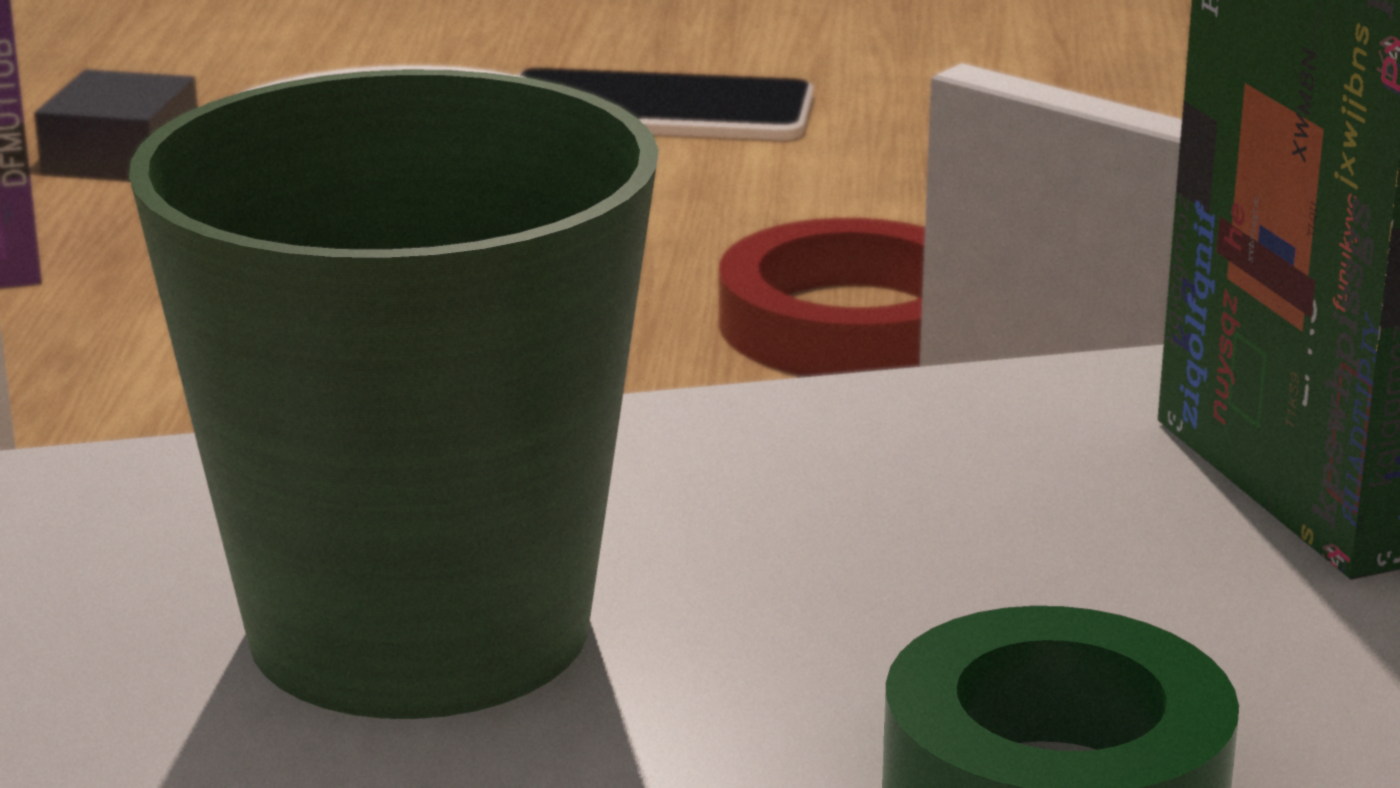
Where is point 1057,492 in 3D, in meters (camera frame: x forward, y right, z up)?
(0.523, 0.068, -0.019)

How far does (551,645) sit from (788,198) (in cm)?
78.7

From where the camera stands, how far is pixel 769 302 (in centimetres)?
106.8

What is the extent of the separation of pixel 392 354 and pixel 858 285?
0.741 meters

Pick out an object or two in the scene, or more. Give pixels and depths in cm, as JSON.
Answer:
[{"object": "block", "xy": [106, 121], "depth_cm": 123.7}, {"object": "phone", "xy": [697, 101], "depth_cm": 132.2}]

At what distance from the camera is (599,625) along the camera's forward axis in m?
0.479

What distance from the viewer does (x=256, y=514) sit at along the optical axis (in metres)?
0.438

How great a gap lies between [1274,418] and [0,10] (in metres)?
0.715

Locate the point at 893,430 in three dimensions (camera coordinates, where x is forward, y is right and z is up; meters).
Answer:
(0.547, 0.038, -0.007)

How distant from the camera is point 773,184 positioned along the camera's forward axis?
124.7 centimetres

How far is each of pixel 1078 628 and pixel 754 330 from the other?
63.5 cm

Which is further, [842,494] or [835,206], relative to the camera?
[835,206]

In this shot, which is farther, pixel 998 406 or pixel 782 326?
pixel 782 326

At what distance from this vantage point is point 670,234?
1.193 metres

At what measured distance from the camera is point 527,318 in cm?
41.6

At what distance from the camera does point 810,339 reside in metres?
1.057

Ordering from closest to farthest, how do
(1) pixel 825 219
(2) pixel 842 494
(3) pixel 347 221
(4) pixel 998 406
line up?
(3) pixel 347 221 < (2) pixel 842 494 < (4) pixel 998 406 < (1) pixel 825 219

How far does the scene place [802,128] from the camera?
129.9 centimetres
